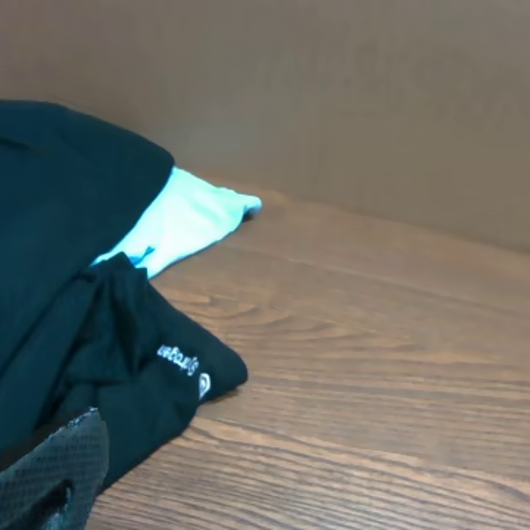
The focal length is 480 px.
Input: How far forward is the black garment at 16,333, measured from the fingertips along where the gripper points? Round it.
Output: Looks like 6 inches.
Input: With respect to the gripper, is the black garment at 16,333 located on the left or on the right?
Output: Left, judging by the image.
